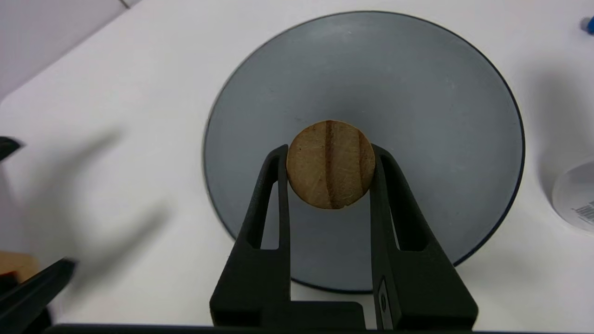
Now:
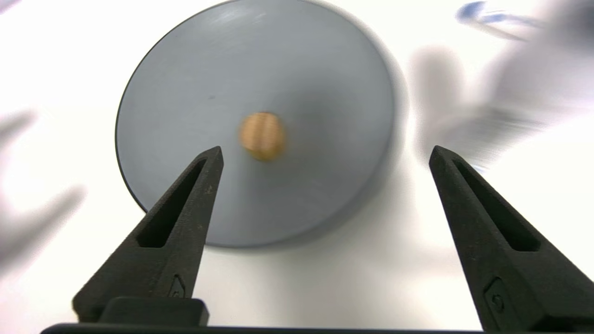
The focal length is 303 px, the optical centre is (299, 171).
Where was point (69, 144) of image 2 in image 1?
[154, 162]
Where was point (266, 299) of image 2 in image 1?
out of view
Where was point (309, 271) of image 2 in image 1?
hidden
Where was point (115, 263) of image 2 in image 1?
on the gripper
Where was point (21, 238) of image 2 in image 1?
[110, 255]
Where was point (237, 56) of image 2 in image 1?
[327, 74]
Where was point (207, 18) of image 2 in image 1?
[295, 35]
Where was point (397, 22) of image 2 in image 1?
[502, 37]
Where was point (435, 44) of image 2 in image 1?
[550, 60]
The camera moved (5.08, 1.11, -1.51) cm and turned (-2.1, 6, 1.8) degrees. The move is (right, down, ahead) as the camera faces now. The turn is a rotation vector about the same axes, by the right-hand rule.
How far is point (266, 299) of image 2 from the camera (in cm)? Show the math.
In image 1: out of view, so can't triangulate
Depth ~ 20.1 cm
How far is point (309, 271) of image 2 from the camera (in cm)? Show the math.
In image 1: hidden, so can't triangulate
Depth ~ 20.7 cm
